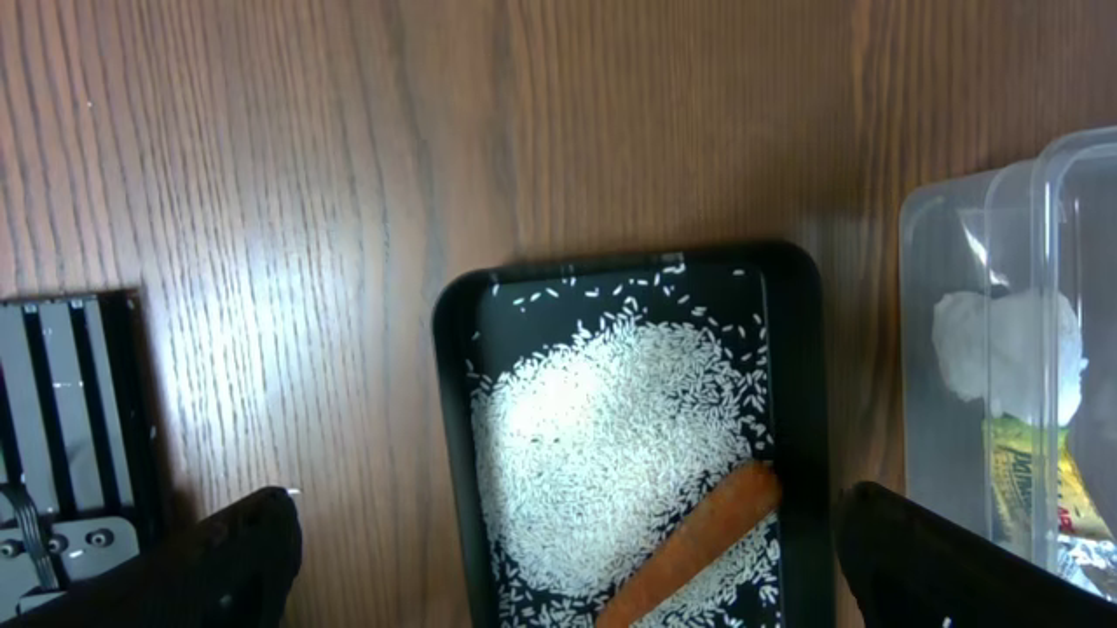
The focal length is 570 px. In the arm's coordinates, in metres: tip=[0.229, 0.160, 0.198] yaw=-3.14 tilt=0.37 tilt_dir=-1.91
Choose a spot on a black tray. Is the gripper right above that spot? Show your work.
Black tray: at (781, 297)
Spot straight below the gripper: (509, 338)
Offset right in the image ≈ 0.146 m
Offset up in the image ≈ 0.024 m
Image right, in the arm's axes = (cos(yaw), sin(yaw)) = (cos(-3.14), sin(-3.14)) = (-1.000, -0.002)
Image up, in the arm's axes = (-sin(yaw), cos(yaw)) = (0.002, -1.000)
Move = offset right · image right + offset up · image up = 0.146 · (-1.000, -0.002) + 0.024 · (0.002, -1.000) = (-0.146, -0.024) m
New position = tip + move = (0.229, 0.160) + (-0.146, -0.024) = (0.083, 0.136) m
Distance to move = √((-0.146)² + (-0.024)²) = 0.148 m
Lined up (within 0.02 m)? 0.148 ≥ 0.02, so no
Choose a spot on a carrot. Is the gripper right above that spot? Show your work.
Carrot: at (742, 498)
Spot straight below the gripper: (509, 338)
Offset right in the image ≈ 0.123 m
Offset up in the image ≈ -0.082 m
Image right, in the arm's axes = (cos(yaw), sin(yaw)) = (cos(-3.14), sin(-3.14)) = (-1.000, -0.002)
Image up, in the arm's axes = (-sin(yaw), cos(yaw)) = (0.002, -1.000)
Move = offset right · image right + offset up · image up = 0.123 · (-1.000, -0.002) + (-0.082) · (0.002, -1.000) = (-0.123, 0.082) m
New position = tip + move = (0.229, 0.160) + (-0.123, 0.082) = (0.106, 0.242) m
Distance to move = √((-0.123)² + 0.082²) = 0.148 m
Lined up (within 0.02 m)? 0.148 ≥ 0.02, so no
